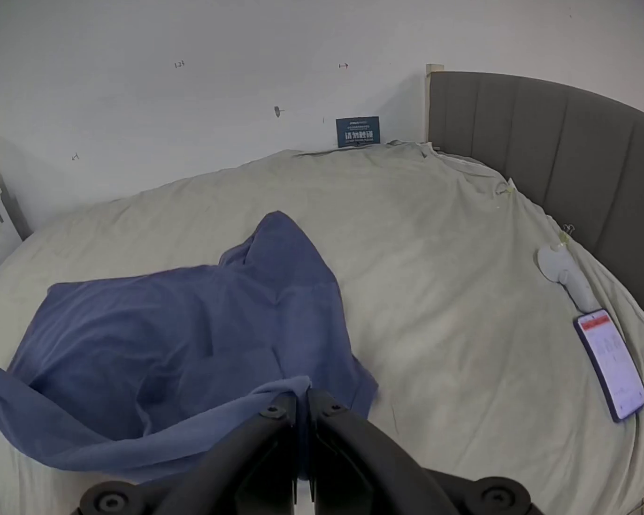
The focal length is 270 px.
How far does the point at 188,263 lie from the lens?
0.437 m

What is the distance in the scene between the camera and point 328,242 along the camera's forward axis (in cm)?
44.2

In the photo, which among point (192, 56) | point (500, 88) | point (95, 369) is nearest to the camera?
point (95, 369)

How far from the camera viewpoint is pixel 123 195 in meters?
1.000

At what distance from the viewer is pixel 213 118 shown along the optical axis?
35.73 inches

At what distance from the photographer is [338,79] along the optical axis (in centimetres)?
88.9

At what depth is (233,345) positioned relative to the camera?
286 mm

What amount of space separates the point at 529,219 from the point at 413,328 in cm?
36.7

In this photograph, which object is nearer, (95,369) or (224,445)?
(224,445)

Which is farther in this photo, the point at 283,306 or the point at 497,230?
the point at 497,230

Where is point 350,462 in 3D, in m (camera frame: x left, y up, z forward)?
(-0.009, -0.057, 0.059)

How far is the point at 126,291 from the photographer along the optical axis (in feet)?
1.262

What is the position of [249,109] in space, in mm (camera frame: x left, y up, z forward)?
(273, 580, 914)

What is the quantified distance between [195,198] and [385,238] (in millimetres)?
559

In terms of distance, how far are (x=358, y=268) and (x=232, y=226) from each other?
28.7 centimetres

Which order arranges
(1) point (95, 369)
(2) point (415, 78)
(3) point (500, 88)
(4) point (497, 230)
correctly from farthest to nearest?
1. (2) point (415, 78)
2. (3) point (500, 88)
3. (4) point (497, 230)
4. (1) point (95, 369)

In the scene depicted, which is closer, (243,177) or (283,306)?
(283,306)

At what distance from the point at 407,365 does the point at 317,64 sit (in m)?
1.033

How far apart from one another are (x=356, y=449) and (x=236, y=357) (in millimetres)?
244

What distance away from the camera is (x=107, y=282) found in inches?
16.28

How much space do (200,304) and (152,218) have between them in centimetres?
45.9

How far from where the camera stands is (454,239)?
41.3 cm

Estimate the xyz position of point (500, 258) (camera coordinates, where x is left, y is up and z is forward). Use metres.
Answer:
(-0.285, 0.004, 0.369)
